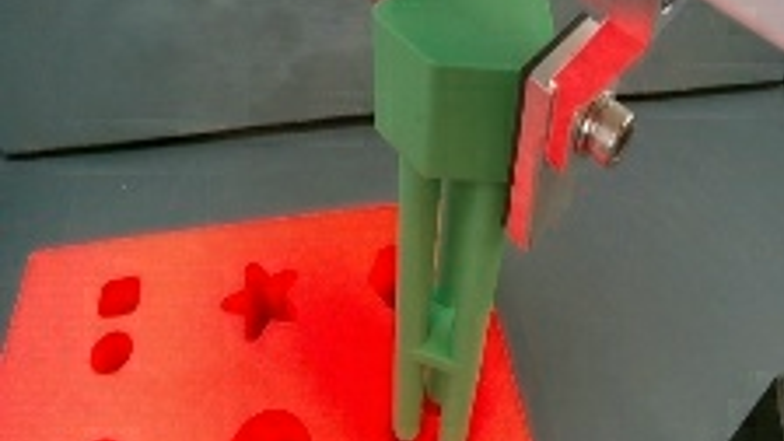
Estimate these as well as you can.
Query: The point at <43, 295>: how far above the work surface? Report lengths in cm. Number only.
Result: 5.0
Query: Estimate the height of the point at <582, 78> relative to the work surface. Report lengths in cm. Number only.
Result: 20.9
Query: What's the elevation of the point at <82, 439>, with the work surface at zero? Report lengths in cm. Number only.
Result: 5.0
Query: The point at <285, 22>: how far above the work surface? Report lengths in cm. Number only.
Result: 4.9
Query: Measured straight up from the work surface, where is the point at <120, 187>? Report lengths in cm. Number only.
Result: 0.0
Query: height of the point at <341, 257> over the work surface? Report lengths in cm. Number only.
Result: 5.1
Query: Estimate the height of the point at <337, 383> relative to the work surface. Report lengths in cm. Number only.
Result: 5.0
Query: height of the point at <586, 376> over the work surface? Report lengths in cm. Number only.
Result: 0.0
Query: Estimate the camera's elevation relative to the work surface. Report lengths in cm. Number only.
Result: 27.0
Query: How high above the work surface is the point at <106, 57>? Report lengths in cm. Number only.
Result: 4.0
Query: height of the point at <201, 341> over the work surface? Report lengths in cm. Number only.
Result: 5.0
